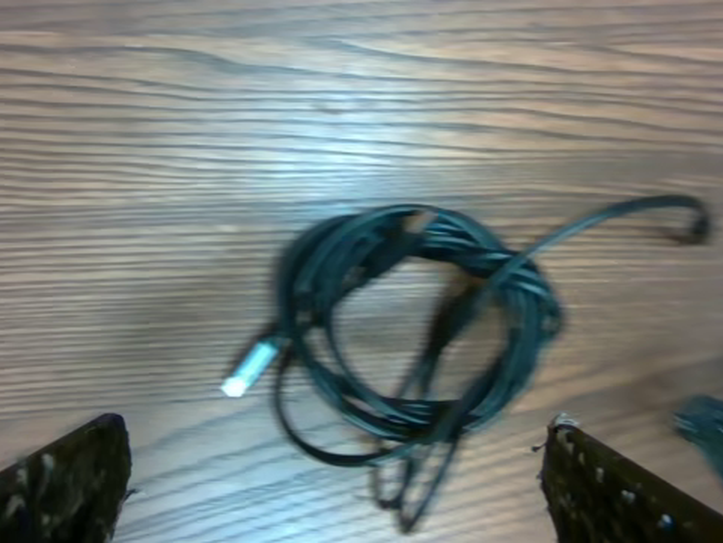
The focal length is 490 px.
measured depth of pixel (330, 130)	0.226 m
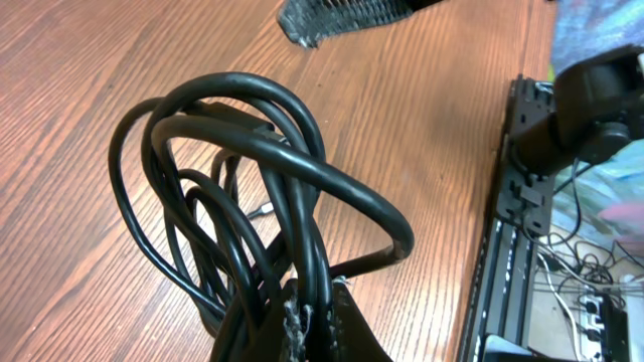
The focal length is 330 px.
measured depth of pixel (109, 207)	0.320 m
